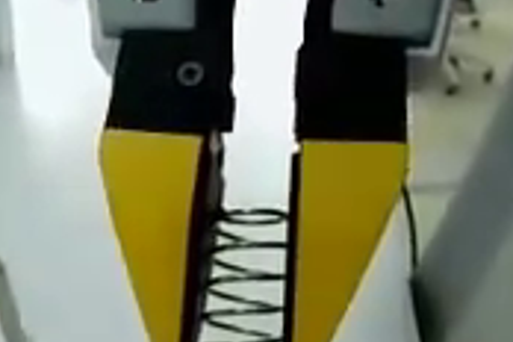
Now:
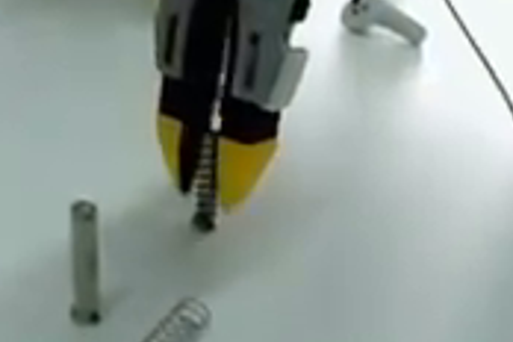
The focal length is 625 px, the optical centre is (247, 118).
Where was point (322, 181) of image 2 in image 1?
hidden
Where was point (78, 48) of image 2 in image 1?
out of view
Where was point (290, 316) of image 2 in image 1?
out of view
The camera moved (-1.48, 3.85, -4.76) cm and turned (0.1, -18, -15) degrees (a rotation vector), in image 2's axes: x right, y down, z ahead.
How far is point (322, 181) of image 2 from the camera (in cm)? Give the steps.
Same point in image 1: hidden, so can't triangulate
Depth ≈ 43.0 cm
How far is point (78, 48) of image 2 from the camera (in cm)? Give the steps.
Same point in image 1: out of view, so can't triangulate
Depth ≈ 68.6 cm
